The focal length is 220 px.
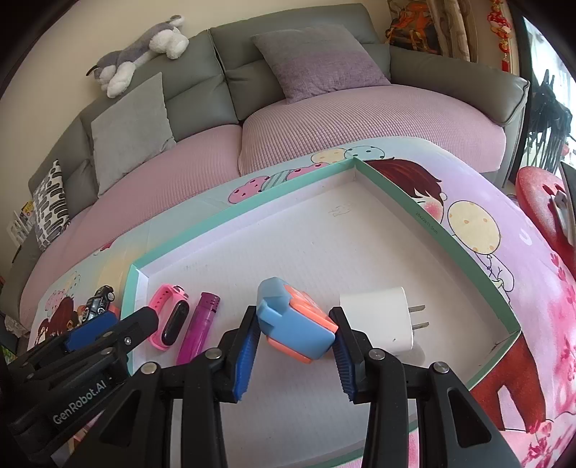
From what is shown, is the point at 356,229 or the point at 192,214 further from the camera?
the point at 192,214

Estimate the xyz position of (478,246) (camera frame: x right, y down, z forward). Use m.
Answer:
(0.162, -0.007, 0.142)

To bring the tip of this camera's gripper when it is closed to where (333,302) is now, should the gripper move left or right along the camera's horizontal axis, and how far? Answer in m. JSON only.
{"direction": "right", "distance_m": 0.029}

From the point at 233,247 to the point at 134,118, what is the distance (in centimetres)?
79.5

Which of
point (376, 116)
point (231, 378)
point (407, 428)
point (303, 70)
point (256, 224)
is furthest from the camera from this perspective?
point (303, 70)

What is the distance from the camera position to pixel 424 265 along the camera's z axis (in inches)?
6.07

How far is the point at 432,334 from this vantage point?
12.1 cm

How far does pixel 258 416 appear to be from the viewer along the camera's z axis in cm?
11.9

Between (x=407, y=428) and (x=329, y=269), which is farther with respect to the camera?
(x=329, y=269)

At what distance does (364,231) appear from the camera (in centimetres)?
19.2

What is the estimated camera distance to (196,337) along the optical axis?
0.157 meters

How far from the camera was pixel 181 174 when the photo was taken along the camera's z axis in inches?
17.25

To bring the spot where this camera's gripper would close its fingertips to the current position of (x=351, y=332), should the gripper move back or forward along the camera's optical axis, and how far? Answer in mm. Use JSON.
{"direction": "back", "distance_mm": 39}

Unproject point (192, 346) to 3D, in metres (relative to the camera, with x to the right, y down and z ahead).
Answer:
(-0.079, 0.073, 0.153)

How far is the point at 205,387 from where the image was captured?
58 millimetres

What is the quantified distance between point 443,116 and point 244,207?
1.746ft

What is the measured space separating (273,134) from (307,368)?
446 millimetres

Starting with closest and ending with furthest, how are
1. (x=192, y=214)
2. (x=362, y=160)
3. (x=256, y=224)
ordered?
(x=256, y=224) → (x=362, y=160) → (x=192, y=214)

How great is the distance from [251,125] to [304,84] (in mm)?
224

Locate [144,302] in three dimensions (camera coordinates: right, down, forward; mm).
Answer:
(-167, 55, 208)

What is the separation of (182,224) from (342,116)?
1.279 ft

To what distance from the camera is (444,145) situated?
36.2 centimetres

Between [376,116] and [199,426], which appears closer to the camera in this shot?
[199,426]

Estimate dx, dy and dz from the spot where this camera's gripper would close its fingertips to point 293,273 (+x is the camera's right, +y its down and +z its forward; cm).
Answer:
(0.0, -2.1, 5.5)

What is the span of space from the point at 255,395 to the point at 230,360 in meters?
0.078

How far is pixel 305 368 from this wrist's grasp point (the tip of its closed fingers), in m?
0.040

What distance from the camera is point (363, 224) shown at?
0.647 ft
